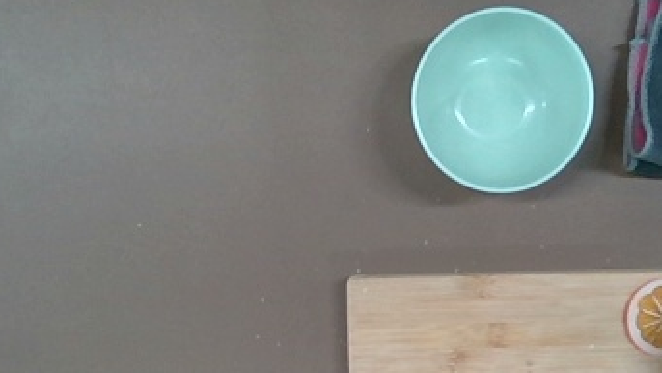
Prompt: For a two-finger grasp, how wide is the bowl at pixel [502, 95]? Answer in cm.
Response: 11.9 centimeters

